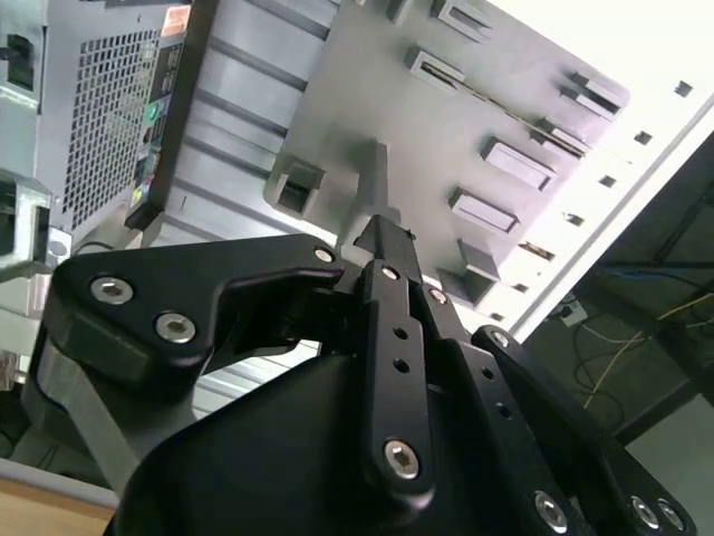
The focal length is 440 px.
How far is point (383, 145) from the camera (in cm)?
34.1
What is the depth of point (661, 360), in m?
1.53
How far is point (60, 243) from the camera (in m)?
0.23
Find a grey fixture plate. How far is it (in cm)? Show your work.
Pixel: (363, 97)
Edge pixels: (312, 75), (562, 184)
Span in pixels = sqrt((562 - 312)^2 + (184 - 75)^2) = 273 px
True span ≈ 21.4 cm
Depth = focal length * true span / span in pixels = 440 * 21.4 / 273 = 34.5 cm
